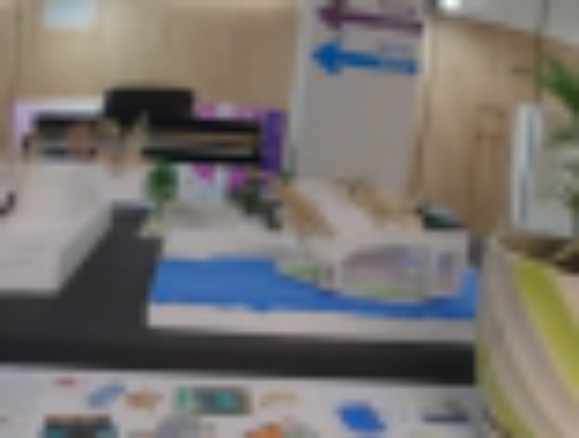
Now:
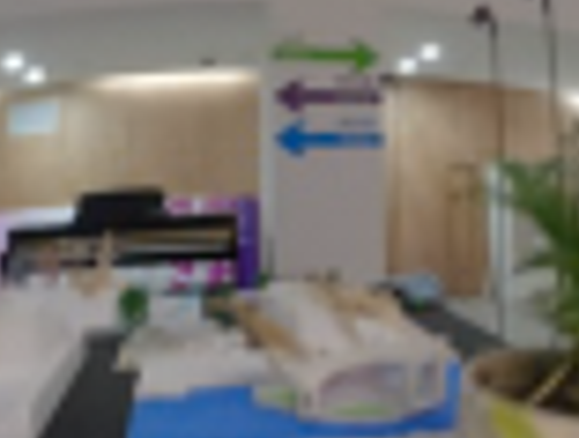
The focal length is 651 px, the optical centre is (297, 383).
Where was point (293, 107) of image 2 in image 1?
[333, 26]
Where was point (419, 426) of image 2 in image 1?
[433, 311]
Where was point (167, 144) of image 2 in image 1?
[200, 51]
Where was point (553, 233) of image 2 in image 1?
out of view
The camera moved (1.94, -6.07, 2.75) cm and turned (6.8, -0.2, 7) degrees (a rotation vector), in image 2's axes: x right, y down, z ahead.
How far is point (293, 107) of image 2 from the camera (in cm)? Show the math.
Match in image 1: (333, 26)
Lens distortion: too large to triangulate
Depth by eye ≈ 321.9 cm
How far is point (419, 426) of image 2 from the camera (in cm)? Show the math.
Match in image 1: (433, 311)
Lens distortion: small
Without the rotation = (433, 311) rotated by (-6.8, 0.2, -7) degrees = (429, 372)
Shift in y = 372 - 426 = -54 px
Pixels from centre = 372 - 383 = -11 px
Depth = (focal length * move down - pixels from centre * move ahead) / shift = (651 * (-6.07) - (-11) * 2.75) / (-54) = (-3951.57 - (-30.25)) / (-54) = -3921.32 / (-54) = 72.6 cm
